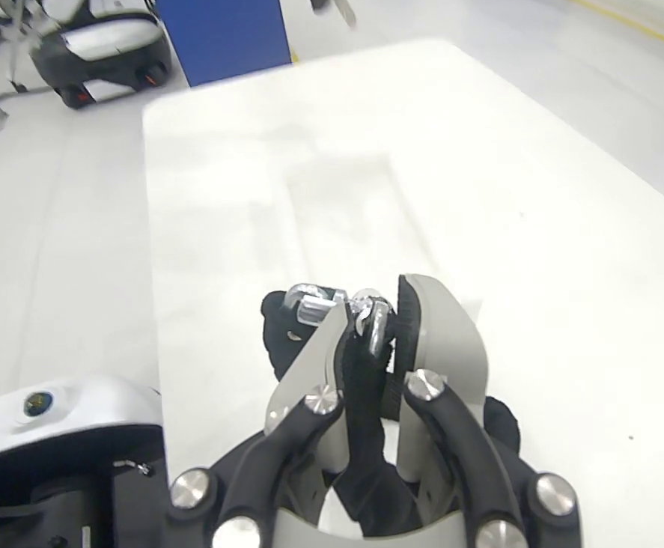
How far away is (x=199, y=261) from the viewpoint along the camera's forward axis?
1.350 ft

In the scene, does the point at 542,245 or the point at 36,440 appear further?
the point at 36,440

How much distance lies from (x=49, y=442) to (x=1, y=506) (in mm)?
158

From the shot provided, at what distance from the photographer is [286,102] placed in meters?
0.638

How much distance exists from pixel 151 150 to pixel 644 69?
266.3cm

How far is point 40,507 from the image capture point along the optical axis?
603mm

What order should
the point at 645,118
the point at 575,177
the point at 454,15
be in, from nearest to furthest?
the point at 575,177, the point at 645,118, the point at 454,15

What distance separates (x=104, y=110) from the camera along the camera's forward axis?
2.366 m

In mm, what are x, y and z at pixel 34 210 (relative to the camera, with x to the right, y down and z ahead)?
(-1446, -315, 1771)

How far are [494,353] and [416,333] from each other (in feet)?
0.807

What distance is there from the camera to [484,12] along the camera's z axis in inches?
102.92

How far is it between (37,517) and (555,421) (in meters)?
0.845

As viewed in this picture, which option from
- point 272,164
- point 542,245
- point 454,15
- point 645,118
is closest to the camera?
point 542,245

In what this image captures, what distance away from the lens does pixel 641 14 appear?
7.561ft

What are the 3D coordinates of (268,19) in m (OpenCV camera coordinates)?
(-0.238, -0.984, 1.416)

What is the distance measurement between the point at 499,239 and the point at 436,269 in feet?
0.308

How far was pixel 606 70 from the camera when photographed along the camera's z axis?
1914 mm

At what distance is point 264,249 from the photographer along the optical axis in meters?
0.412

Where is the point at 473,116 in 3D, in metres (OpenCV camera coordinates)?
(0.221, -0.244, 0.540)

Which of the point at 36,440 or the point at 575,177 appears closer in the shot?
the point at 575,177

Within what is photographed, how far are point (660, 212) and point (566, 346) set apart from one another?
0.778 ft

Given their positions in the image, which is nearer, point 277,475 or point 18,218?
point 277,475

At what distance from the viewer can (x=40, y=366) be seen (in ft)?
3.891
